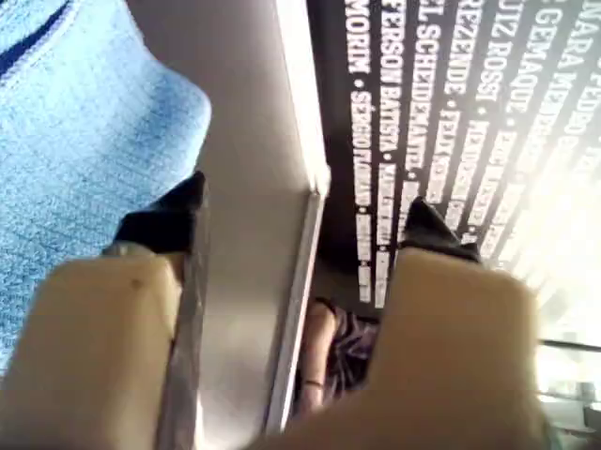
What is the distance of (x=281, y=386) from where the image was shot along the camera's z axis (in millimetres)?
592

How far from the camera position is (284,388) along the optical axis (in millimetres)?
592

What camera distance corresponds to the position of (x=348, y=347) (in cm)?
107.1

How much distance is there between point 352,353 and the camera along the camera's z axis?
1.069 metres

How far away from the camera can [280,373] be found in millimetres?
595

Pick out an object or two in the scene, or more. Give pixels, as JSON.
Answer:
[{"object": "table rail", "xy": [311, 214]}]

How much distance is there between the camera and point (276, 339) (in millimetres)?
611

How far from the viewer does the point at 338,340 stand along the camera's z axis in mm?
1069
